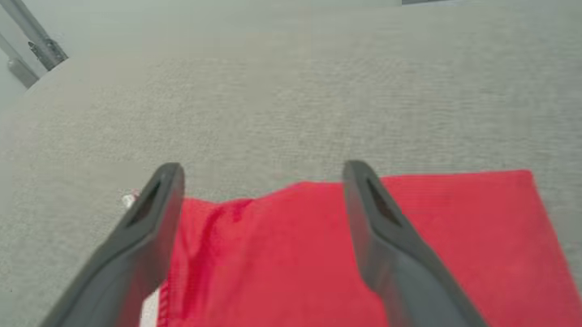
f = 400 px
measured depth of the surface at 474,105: 28 centimetres.
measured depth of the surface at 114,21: 94 centimetres.
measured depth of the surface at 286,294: 19 centimetres.
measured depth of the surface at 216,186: 29 centimetres.
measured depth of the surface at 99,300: 7 centimetres.
